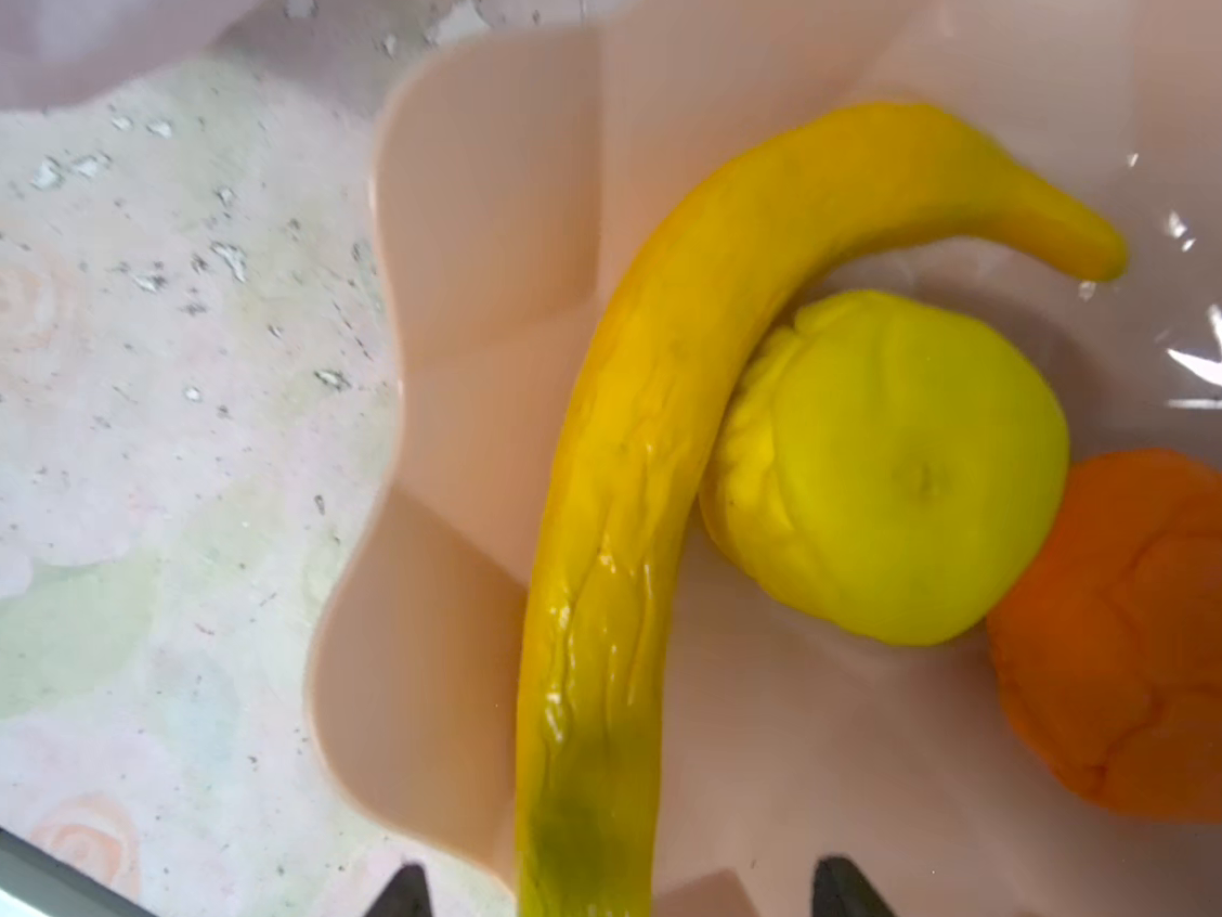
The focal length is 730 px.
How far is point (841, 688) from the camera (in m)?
0.181
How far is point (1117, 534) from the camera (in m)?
0.131
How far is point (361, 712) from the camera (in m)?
0.123
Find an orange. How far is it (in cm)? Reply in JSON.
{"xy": [1169, 633], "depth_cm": 12.7}
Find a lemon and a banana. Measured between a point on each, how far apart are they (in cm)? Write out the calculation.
Lemon: at (898, 465), depth ≈ 12.5 cm
Banana: at (636, 434), depth ≈ 12.1 cm
Gap in the image plane ≈ 4.5 cm
Depth gap = 12.5 - 12.1 = 0.4 cm
Total distance = √(gap in the image plane² + depth gap²) = √(4.5² + 0.4²) = 4.5 cm
